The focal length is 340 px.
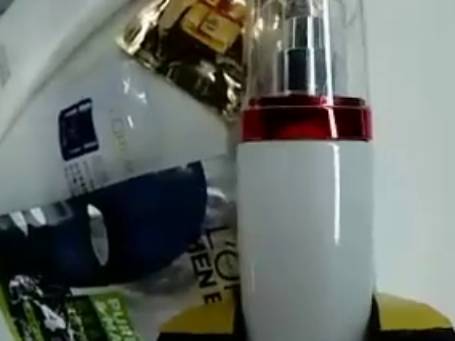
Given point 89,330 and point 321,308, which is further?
point 89,330

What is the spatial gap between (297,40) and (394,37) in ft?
0.192

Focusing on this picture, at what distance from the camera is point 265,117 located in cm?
8.8

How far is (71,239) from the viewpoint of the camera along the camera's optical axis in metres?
0.137

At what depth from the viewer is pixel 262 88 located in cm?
9.0

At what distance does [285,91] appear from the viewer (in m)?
0.085

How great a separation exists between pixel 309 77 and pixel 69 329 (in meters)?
0.153

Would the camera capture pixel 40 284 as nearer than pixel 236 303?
No

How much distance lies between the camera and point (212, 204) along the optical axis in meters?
0.127

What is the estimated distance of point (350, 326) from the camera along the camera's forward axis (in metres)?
0.082

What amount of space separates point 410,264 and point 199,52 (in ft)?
0.389

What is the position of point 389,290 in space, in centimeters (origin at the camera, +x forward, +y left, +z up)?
(11.7, -6.1, -4.9)

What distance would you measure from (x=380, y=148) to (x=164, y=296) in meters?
0.104

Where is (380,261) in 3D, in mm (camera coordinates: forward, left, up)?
(118, -57, -36)

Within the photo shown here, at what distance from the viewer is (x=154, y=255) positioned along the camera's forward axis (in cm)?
13.1

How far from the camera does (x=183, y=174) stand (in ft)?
0.420
